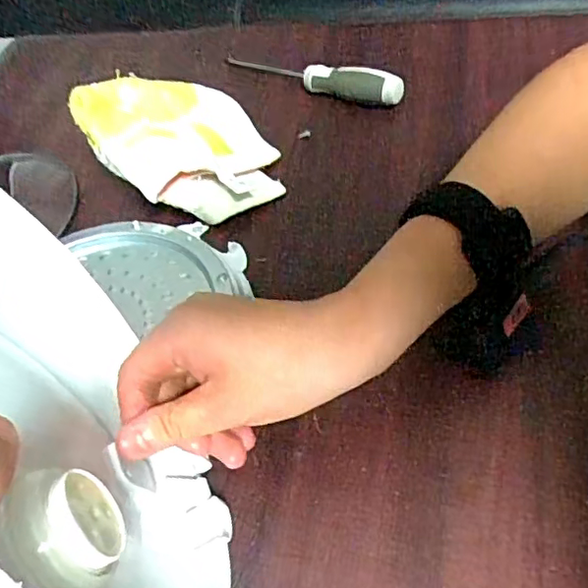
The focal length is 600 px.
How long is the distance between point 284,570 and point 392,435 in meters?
0.086

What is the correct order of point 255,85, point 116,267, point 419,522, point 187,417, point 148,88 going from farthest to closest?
point 255,85
point 148,88
point 116,267
point 419,522
point 187,417

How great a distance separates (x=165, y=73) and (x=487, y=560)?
53.6 cm

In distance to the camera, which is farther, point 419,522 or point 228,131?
point 228,131

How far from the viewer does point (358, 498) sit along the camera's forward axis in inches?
11.93

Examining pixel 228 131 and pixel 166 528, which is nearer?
pixel 166 528

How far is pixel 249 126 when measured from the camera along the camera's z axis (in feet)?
1.626

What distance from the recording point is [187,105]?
48.2 cm

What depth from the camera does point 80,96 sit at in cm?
43.6

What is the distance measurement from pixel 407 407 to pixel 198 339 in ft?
0.415

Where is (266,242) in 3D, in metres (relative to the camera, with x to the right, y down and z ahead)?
(-0.019, -0.036, 0.424)

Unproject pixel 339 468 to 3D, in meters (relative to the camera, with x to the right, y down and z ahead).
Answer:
(0.024, 0.091, 0.312)

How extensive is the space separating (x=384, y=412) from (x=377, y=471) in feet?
0.102

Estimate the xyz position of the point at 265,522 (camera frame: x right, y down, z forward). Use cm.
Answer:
(-1.4, 11.6, 30.4)

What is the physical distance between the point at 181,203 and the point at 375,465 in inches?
9.22

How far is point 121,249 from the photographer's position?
1.407ft

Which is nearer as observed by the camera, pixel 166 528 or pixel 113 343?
pixel 166 528

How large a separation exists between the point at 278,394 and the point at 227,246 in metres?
0.184

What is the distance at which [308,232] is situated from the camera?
1.393 feet

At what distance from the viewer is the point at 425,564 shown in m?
0.282

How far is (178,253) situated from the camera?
0.412 metres

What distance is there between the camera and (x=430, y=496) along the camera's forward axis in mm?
301

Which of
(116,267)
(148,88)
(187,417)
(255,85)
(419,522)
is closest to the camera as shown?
(187,417)
